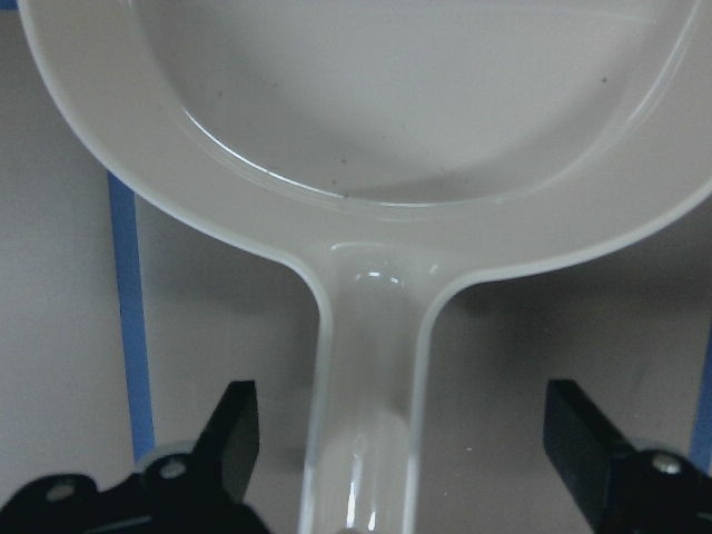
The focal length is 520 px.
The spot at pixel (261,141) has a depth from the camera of 193 mm.
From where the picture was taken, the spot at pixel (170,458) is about 100 mm away.
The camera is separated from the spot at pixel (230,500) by 85 mm.
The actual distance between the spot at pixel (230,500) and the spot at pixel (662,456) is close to 81 mm.
